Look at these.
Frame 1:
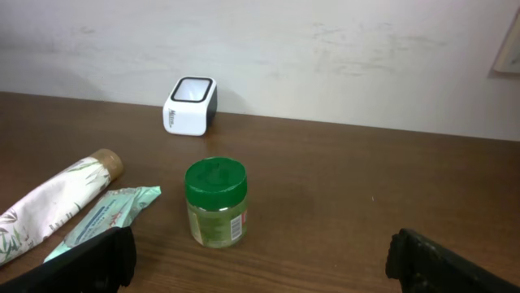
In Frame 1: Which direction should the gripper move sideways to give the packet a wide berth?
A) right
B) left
A)
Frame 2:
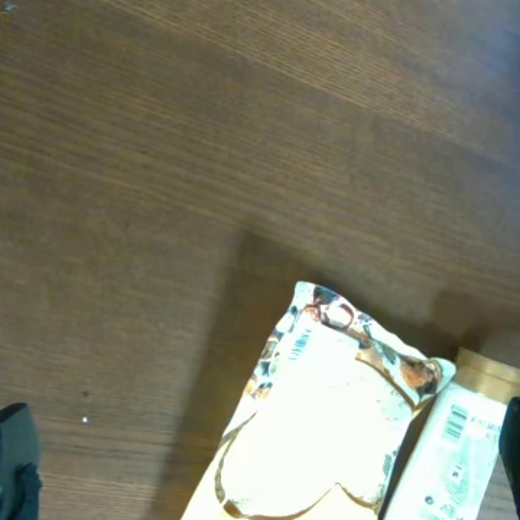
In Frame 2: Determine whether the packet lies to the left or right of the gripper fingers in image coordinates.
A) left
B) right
B)
